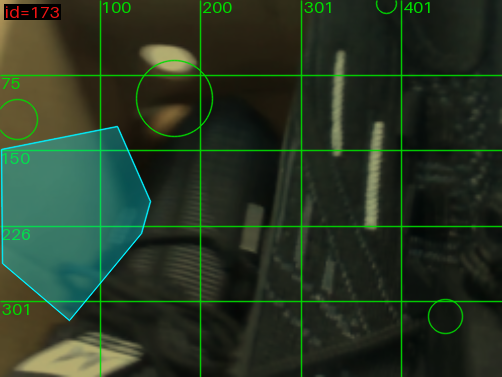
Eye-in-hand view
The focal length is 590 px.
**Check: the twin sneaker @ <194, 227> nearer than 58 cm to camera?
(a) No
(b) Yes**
(b)

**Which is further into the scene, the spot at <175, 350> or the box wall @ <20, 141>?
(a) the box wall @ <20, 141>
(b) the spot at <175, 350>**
(a)

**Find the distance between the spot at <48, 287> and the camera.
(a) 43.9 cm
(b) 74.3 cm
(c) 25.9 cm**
(c)

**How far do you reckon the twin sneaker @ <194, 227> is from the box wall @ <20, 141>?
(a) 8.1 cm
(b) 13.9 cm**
(a)

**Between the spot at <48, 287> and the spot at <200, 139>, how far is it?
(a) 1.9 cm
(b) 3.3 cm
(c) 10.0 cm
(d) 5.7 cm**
(c)

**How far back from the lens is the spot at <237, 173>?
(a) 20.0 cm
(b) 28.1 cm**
(b)

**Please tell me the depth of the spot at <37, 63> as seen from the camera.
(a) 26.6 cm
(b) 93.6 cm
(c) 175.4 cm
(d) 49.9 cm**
(a)

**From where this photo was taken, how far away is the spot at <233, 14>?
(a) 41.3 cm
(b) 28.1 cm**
(b)

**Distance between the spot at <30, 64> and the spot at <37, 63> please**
0.5 cm

